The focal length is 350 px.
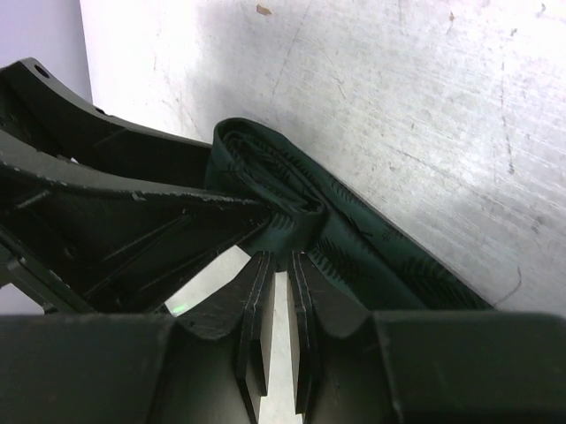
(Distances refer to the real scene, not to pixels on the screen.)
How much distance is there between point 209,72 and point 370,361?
0.722 feet

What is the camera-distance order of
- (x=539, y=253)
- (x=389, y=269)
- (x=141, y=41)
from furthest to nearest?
(x=141, y=41) → (x=389, y=269) → (x=539, y=253)

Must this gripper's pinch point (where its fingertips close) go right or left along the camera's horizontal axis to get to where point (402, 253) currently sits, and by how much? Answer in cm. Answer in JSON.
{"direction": "right", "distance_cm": 4.9}

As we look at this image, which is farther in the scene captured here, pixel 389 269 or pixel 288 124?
pixel 288 124

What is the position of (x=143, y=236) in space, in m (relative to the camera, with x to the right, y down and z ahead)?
(-0.056, 0.010, 0.140)

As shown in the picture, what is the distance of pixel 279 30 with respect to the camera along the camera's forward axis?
6.36 inches

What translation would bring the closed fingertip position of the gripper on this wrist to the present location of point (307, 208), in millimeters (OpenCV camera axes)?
(15, -20, 8)

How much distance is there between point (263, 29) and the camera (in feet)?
0.558

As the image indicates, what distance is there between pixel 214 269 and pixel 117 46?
259 mm

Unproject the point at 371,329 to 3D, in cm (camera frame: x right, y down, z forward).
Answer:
(0.9, 1.2, 3.4)

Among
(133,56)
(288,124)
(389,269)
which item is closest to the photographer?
(389,269)

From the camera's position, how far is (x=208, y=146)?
0.640ft

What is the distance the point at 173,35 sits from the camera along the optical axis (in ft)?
0.820

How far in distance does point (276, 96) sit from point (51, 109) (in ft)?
0.363

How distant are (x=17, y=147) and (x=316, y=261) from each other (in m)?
0.121

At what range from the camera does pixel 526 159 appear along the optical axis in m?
0.095

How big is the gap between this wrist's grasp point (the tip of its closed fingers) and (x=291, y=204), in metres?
0.023

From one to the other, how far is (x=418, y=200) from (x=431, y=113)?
0.030 meters

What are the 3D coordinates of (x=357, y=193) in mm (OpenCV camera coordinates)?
(32, -7, 146)

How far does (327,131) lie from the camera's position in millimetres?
152

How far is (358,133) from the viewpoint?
139 millimetres

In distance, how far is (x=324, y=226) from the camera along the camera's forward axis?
0.155 metres

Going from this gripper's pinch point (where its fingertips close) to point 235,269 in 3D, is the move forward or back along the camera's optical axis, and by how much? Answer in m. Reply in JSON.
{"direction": "forward", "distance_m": 0.106}

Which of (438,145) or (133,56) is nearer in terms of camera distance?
(438,145)

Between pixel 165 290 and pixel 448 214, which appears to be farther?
pixel 165 290

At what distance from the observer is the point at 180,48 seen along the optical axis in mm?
245

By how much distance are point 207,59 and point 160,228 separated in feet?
0.426
